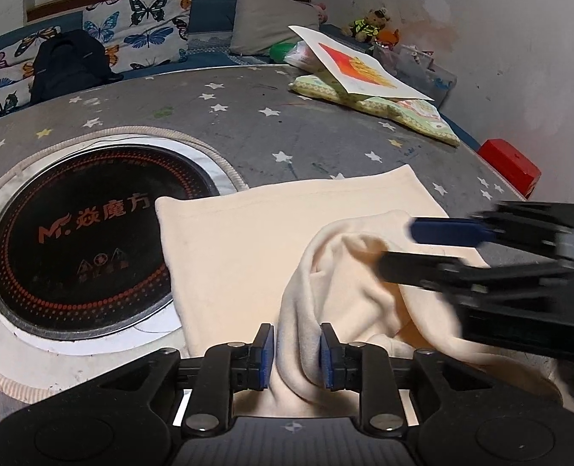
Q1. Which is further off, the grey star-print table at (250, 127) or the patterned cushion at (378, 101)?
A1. The patterned cushion

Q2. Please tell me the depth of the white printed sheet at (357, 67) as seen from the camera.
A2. 56.9 centimetres

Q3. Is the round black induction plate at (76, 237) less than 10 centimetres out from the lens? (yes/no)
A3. No

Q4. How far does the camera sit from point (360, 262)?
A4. 19.3 centimetres

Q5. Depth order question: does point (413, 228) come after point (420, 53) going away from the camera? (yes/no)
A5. No

